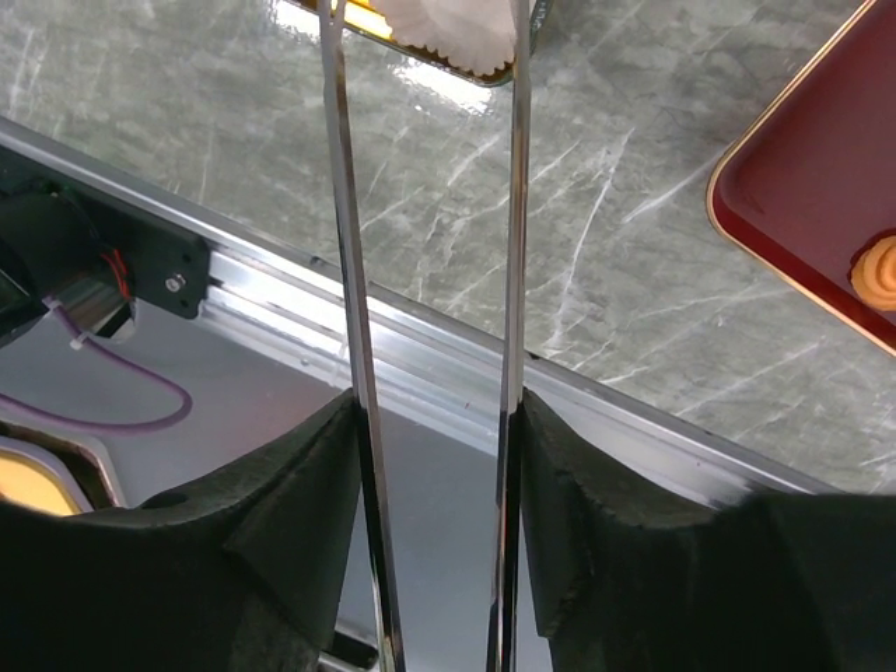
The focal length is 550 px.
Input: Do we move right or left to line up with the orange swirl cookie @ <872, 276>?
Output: Right.
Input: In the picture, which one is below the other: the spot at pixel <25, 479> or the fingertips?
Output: The spot at pixel <25, 479>.
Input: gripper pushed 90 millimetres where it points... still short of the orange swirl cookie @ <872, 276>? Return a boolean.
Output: True
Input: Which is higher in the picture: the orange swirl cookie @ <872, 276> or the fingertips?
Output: The orange swirl cookie @ <872, 276>.
